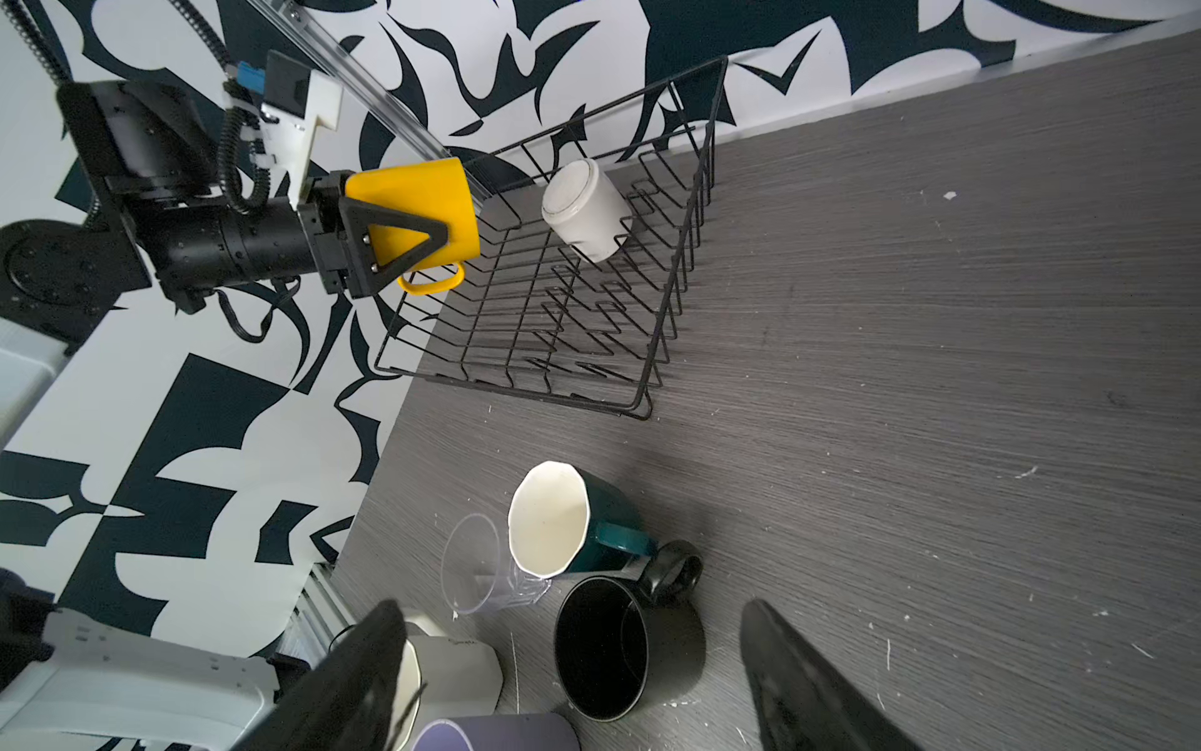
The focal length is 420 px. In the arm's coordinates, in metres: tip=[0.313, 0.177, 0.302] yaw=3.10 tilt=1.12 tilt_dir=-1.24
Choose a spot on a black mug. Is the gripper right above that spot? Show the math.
Black mug: at (610, 649)
Where the gripper would land: (832, 637)
Offset right in the image ~ -0.163 m
Offset up in the image ~ -0.009 m
Image right, in the arm's axes = (cos(yaw), sin(yaw)) = (cos(3.10), sin(3.10)) = (-0.999, 0.042)
Image up, in the arm's axes = (-sin(yaw), cos(yaw)) = (-0.042, -0.999)
Move = offset right * image right + offset up * image up = -0.163 * (-0.999, 0.042) + (-0.009) * (-0.042, -0.999) = (0.163, 0.002) m
Target = tip + move = (0.313, 0.177) + (0.163, 0.002) = (0.476, 0.179) m
Distance to move = sqrt(0.163**2 + 0.002**2) = 0.163 m
Lined up (within 0.02 m)? 0.163 >= 0.02, so no
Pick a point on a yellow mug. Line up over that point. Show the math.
Yellow mug: at (416, 194)
Where the gripper would land: (832, 637)
Offset right in the image ~ -0.174 m
Offset up in the image ~ 0.283 m
Image right, in the arm's axes = (cos(yaw), sin(yaw)) = (cos(3.10), sin(3.10)) = (-0.999, 0.042)
Image up, in the arm's axes = (-sin(yaw), cos(yaw)) = (-0.042, -0.999)
Move = offset right * image right + offset up * image up = -0.174 * (-0.999, 0.042) + 0.283 * (-0.042, -0.999) = (0.162, -0.290) m
Target = tip + move = (0.313, 0.177) + (0.162, -0.290) = (0.475, -0.113) m
Distance to move = sqrt(0.162**2 + (-0.290)**2) = 0.332 m
Lined up before the move (within 0.02 m)? 0.332 >= 0.02, so no
